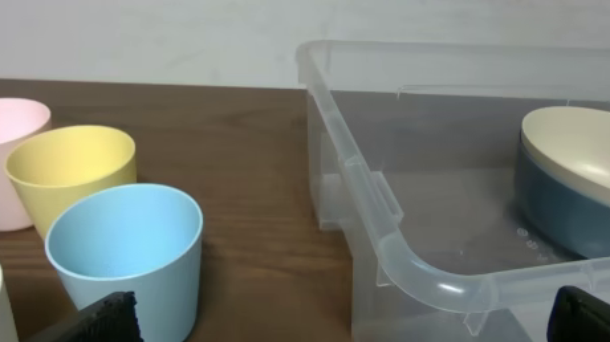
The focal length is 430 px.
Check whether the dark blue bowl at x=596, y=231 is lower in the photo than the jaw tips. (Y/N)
N

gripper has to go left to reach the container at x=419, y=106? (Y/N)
N

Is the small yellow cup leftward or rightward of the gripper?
Left

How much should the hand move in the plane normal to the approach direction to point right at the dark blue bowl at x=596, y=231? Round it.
21 cm right / 13 cm down

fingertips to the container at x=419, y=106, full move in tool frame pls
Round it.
8 cm right / 6 cm down / 33 cm forward

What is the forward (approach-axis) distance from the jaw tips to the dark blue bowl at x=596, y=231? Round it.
21 cm

